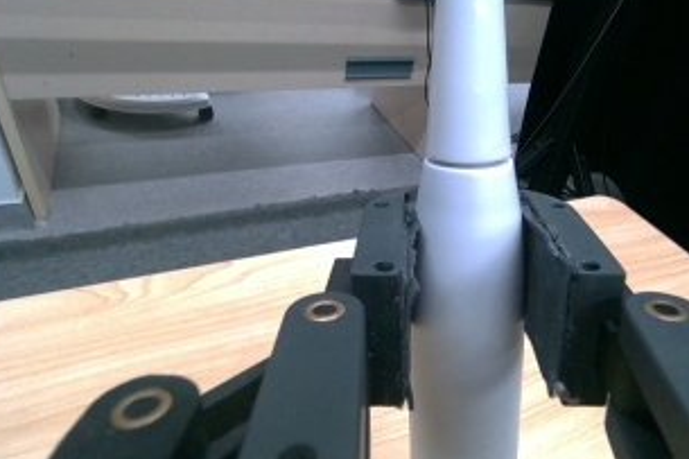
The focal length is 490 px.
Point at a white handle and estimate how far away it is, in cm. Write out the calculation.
Pixel: (468, 308)
Opposite edges: (417, 204), (519, 207)
Size in the image = √((519 - 417)² + (207 - 204)²) = 102 px
Physical size ≈ 2.0 cm
Distance from the camera = focal length × physical size / size in the image = 490 × 2.0 / 102 = 9.6 cm
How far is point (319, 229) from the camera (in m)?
1.300
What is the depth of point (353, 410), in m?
0.053
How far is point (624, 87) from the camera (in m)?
1.241
